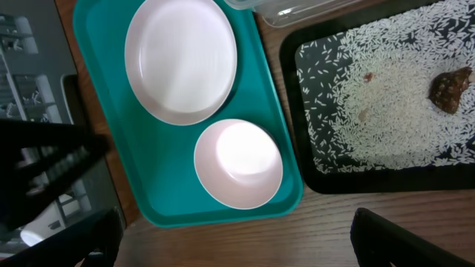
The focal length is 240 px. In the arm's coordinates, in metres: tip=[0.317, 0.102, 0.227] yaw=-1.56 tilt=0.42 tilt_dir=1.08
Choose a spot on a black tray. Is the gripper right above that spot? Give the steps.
Black tray: pixel (447, 177)
Going straight down, the gripper lands at: (303, 121)
Offset right in the picture ≈ 0.153 m
Offset up in the picture ≈ -0.048 m
Picture right, in the arm's axes = (cos(yaw), sin(yaw)) = (cos(-1.56), sin(-1.56)) = (0.011, -1.000)
Picture up, in the arm's axes = (-sin(yaw), cos(yaw)) = (1.000, 0.011)
Move = offset right * picture right + offset up * picture up = 0.153 * (0.011, -1.000) + (-0.048) * (1.000, 0.011) = (-0.046, -0.154) m
Target = tip + move = (0.317, 0.102) + (-0.046, -0.154) = (0.271, -0.052) m
Length of the move = sqrt((-0.046)^2 + (-0.154)^2) = 0.161 m
Lined up (within 0.02 m)? 0.161 >= 0.02, so no
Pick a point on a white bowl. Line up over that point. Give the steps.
White bowl: pixel (238, 159)
Going straight down, the gripper lands at: (303, 121)
Offset right in the picture ≈ -0.089 m
Offset up in the picture ≈ -0.064 m
Picture right, in the arm's axes = (cos(yaw), sin(yaw)) = (cos(-1.56), sin(-1.56)) = (0.011, -1.000)
Picture up, in the arm's axes = (-sin(yaw), cos(yaw)) = (1.000, 0.011)
Move = offset right * picture right + offset up * picture up = -0.089 * (0.011, -1.000) + (-0.064) * (1.000, 0.011) = (-0.065, 0.088) m
Target = tip + move = (0.317, 0.102) + (-0.065, 0.088) = (0.252, 0.190) m
Length of the move = sqrt((-0.065)^2 + 0.088^2) = 0.109 m
Lined up already (within 0.02 m)? 0.109 >= 0.02, so no
